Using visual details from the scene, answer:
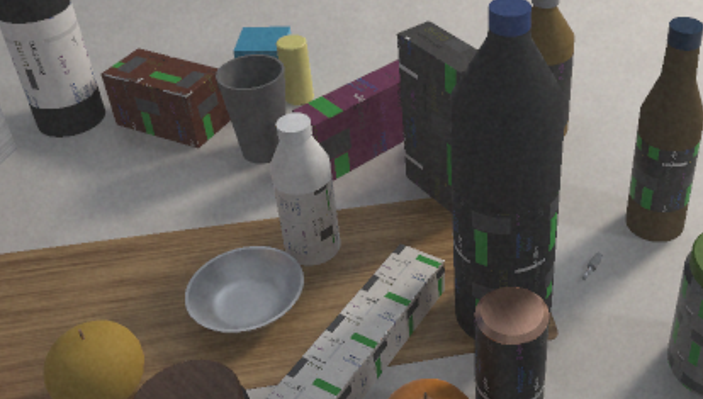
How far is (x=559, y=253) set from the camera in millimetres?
821

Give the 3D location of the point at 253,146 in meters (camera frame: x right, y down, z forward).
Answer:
(-0.105, -0.059, 0.959)

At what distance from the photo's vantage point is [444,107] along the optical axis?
80.1 cm

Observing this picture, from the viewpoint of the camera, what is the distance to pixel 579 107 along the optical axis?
1003 millimetres

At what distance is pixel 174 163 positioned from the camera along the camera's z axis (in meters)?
0.99

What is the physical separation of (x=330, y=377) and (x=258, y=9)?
0.72 m

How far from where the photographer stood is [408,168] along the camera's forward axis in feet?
3.02

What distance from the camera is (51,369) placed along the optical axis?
70.9 cm

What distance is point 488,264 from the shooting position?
0.68m

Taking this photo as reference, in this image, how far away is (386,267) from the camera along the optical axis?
2.546ft

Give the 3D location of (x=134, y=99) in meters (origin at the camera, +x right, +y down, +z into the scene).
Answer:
(-0.242, -0.116, 1.010)

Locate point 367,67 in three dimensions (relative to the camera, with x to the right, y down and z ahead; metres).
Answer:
(0.021, -0.174, 1.114)

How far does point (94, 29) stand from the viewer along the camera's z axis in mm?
1248
